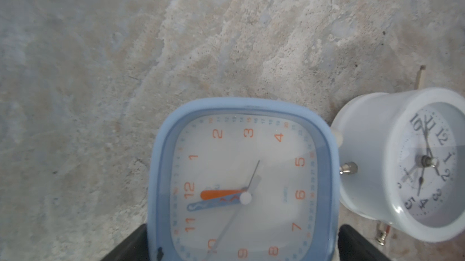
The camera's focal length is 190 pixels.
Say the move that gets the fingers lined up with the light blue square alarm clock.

left: 0.3 centimeters, then up: 1.8 centimeters

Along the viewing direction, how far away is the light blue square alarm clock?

9.6 centimeters

